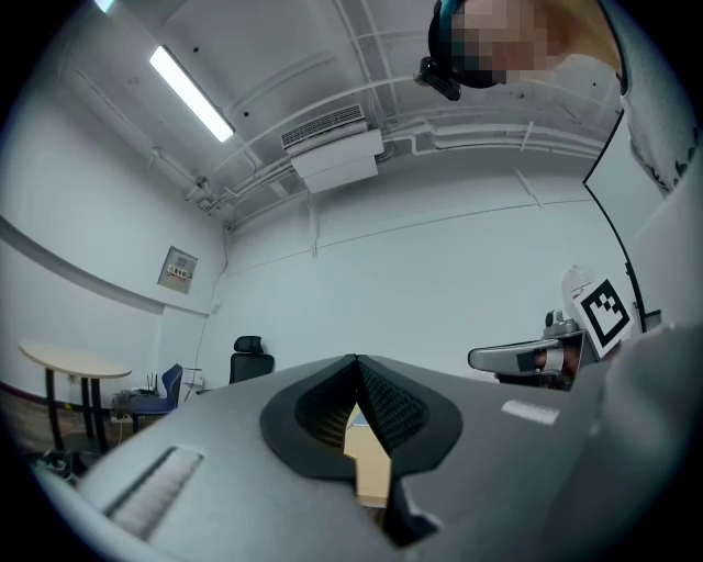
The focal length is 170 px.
Point [374, 346] sits 1.24 meters from the camera.
In camera coordinates, point [368, 274] has a depth of 1.47 meters.
The 3D distance between point [454, 192] and point [353, 146] comes to 1.13 meters.
